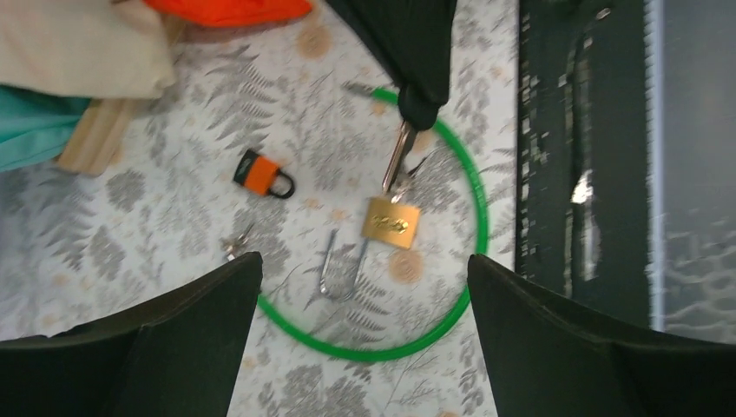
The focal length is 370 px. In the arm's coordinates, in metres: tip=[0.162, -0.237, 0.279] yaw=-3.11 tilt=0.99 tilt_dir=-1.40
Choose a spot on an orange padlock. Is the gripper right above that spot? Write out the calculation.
Orange padlock: pixel (259, 171)
Spot straight below the gripper: (420, 254)
Offset right in the image ≈ -0.183 m
Offset up in the image ≈ 0.096 m
Image right, in the arm's axes = (cos(yaw), sin(yaw)) = (cos(-3.11), sin(-3.11)) = (-1.000, -0.032)
Image up, in the arm's axes = (-sin(yaw), cos(yaw)) = (0.032, -1.000)
Move = offset right · image right + offset up · image up = -0.183 · (-1.000, -0.032) + 0.096 · (0.032, -1.000) = (0.186, -0.090) m
Goal = tip + move = (0.162, -0.237) + (0.186, -0.090) = (0.348, -0.327) m
Distance to move = √(0.186² + (-0.090)²) = 0.207 m
Lined up (within 0.02 m)? 0.207 ≥ 0.02, so no
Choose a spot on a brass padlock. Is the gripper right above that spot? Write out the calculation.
Brass padlock: pixel (391, 219)
Spot straight below the gripper: (420, 254)
Offset right in the image ≈ -0.029 m
Offset up in the image ≈ 0.038 m
Image right, in the arm's axes = (cos(yaw), sin(yaw)) = (cos(-3.11), sin(-3.11)) = (-1.000, -0.032)
Image up, in the arm's axes = (-sin(yaw), cos(yaw)) = (0.032, -1.000)
Move = offset right · image right + offset up · image up = -0.029 · (-1.000, -0.032) + 0.038 · (0.032, -1.000) = (0.030, -0.037) m
Goal = tip + move = (0.162, -0.237) + (0.030, -0.037) = (0.192, -0.274) m
Distance to move = √(0.030² + (-0.037)²) = 0.048 m
Lined up (within 0.02 m)? 0.048 ≥ 0.02, so no
